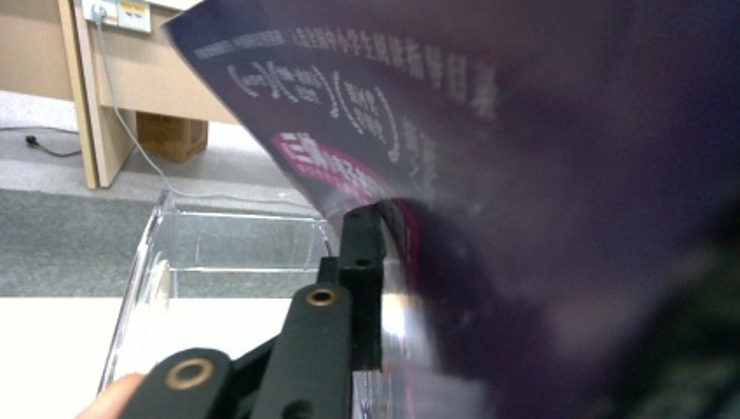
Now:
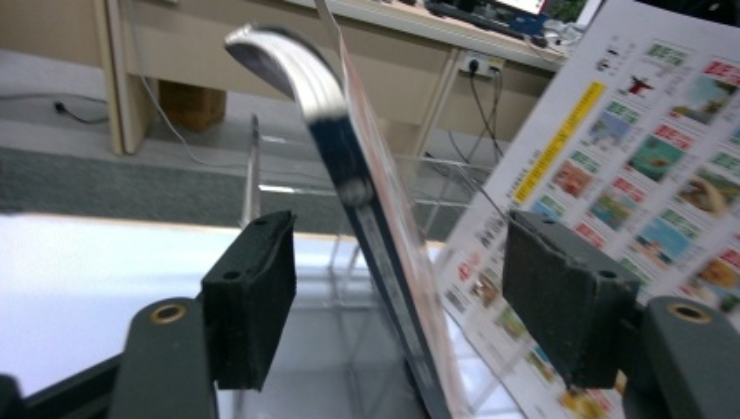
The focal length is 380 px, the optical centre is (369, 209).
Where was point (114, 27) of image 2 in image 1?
[84, 59]
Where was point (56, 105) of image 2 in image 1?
[28, 139]
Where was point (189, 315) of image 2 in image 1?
on the gripper
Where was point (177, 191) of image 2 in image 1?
hidden
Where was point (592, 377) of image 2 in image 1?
on the gripper
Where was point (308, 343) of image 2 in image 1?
out of view
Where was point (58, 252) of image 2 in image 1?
out of view
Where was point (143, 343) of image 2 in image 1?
on the gripper
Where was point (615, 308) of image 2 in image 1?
on the gripper
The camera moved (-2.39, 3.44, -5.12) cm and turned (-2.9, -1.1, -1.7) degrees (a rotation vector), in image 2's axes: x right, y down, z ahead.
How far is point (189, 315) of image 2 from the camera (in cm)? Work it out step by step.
In image 1: it moves with the camera, so can't triangulate
Depth by eye ≈ 6.5 cm
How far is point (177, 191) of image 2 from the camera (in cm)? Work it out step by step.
In image 1: hidden, so can't triangulate
Depth by eye ≈ 136.2 cm
